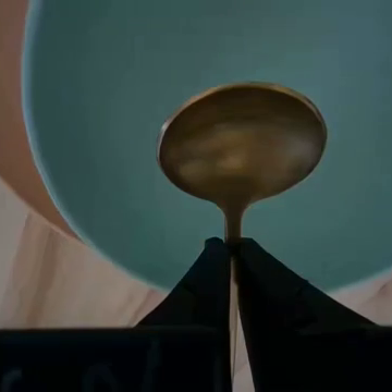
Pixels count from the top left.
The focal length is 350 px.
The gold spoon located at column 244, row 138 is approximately 0.044 m in width.
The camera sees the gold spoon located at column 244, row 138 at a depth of 0.107 m.
